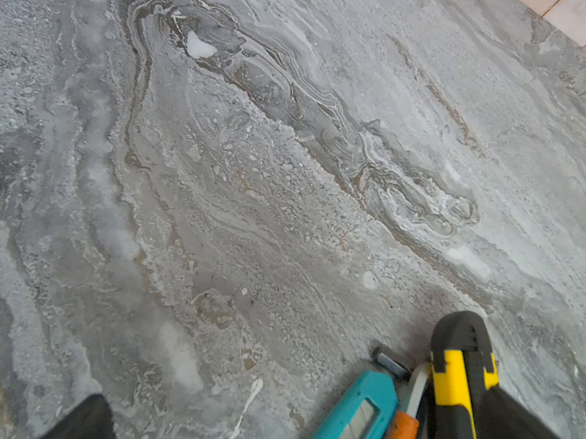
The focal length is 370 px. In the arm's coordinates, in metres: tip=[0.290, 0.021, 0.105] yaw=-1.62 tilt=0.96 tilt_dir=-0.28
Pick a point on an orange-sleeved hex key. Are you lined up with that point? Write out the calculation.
Orange-sleeved hex key: at (406, 425)
Going straight down, the gripper lands at: (225, 406)
Gap right in the image: about 0.091 m
Gap up in the image: about -0.009 m
Image right, in the arm's axes = (cos(yaw), sin(yaw)) = (cos(-1.62), sin(-1.62)) = (-0.049, -0.999)
Image up, in the arm's axes = (-sin(yaw), cos(yaw)) = (0.999, -0.049)
Move = gap right * image right + gap up * image up = 0.091 * (-0.049, -0.999) + (-0.009) * (0.999, -0.049) = (-0.013, -0.090) m
Goal = tip + move = (0.290, 0.021) + (-0.013, -0.090) = (0.277, -0.069) m
Length of the move = sqrt((-0.013)^2 + (-0.090)^2) = 0.091 m
Lined up (within 0.02 m)? 0.091 >= 0.02, so no
